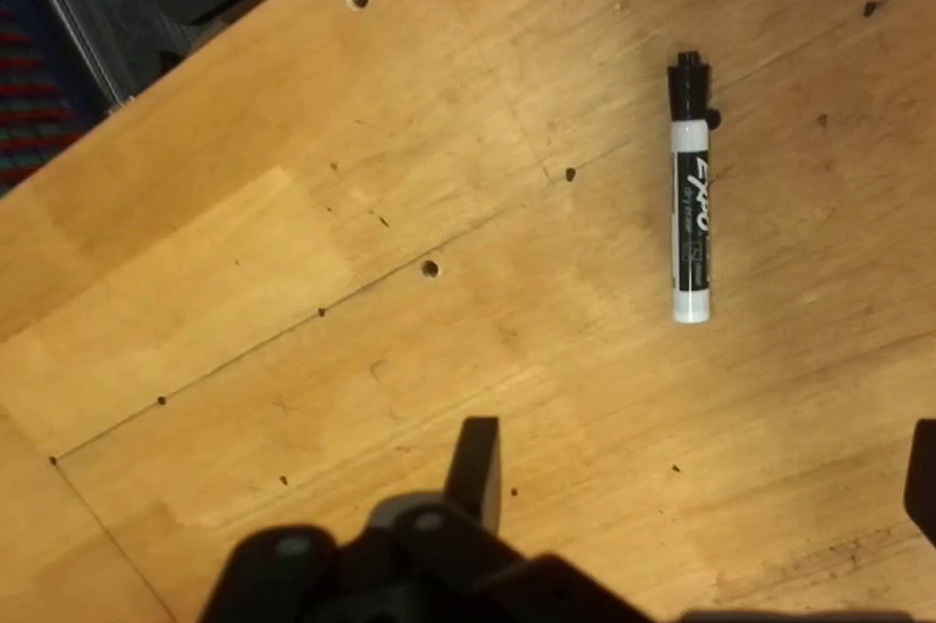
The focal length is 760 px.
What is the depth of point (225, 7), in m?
0.508
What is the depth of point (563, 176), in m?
0.370
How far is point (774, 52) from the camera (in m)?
0.335
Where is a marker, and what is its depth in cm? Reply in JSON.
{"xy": [690, 189], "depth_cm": 34.4}
